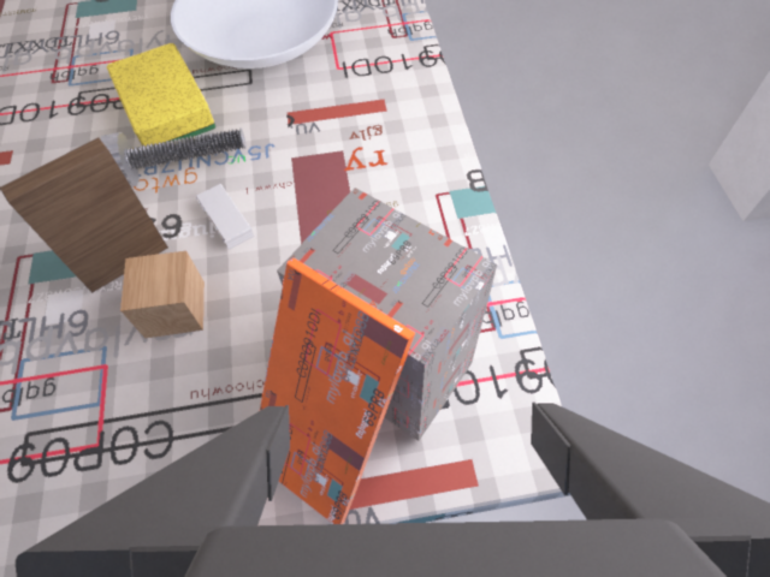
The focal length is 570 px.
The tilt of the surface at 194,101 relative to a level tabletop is 1 deg.
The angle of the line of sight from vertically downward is 31 deg.
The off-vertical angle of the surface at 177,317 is 0 deg.
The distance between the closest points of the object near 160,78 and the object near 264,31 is 9mm.
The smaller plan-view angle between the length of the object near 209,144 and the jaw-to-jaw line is 12 deg.
